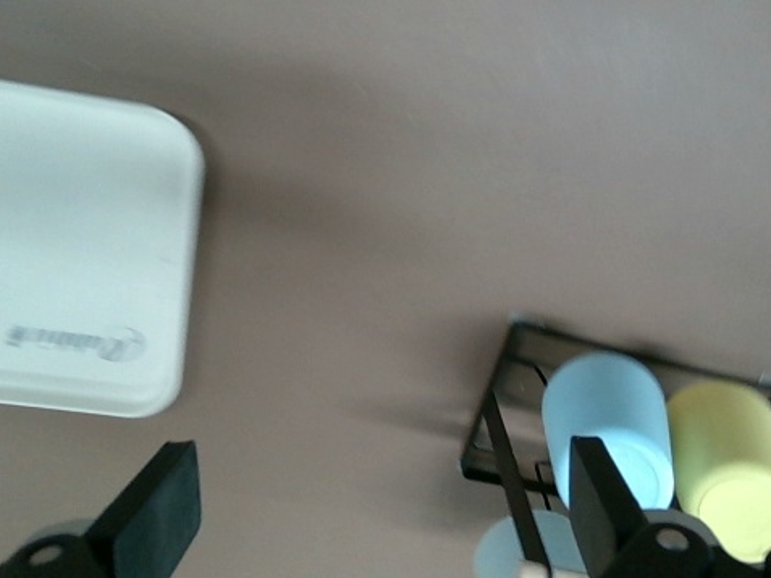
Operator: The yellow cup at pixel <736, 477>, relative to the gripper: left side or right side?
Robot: right
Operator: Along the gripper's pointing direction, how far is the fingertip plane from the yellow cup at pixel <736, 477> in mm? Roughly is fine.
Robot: 153 millimetres
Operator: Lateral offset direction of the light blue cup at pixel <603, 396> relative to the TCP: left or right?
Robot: right
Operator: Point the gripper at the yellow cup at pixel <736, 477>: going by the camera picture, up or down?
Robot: down
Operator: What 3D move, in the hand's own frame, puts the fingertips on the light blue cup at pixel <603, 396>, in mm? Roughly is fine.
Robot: right 112 millimetres, down 61 millimetres and forward 194 millimetres
